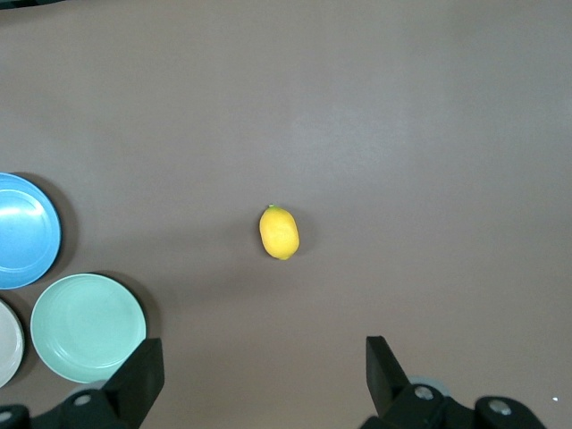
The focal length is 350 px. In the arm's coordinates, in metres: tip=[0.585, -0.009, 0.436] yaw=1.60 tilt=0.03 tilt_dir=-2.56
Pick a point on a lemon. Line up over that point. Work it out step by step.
Lemon: pixel (279, 231)
Spot straight below the gripper: (282, 233)
Gap right in the picture: about -0.006 m
Gap up in the picture: about 0.002 m
Picture right, in the arm's axes = (cos(yaw), sin(yaw)) = (cos(1.60), sin(1.60)) = (-0.029, 1.000)
Picture up, in the arm's axes = (-sin(yaw), cos(yaw)) = (-1.000, -0.029)
Move = gap right * picture right + gap up * picture up = -0.006 * (-0.029, 1.000) + 0.002 * (-1.000, -0.029) = (-0.002, -0.006) m
New position = tip + move = (0.585, -0.009) + (-0.002, -0.006) = (0.583, -0.015) m
Length of the move = sqrt((-0.002)^2 + (-0.006)^2) = 0.006 m
Lined up to begin with (within 0.02 m)? 0.006 < 0.02, so yes
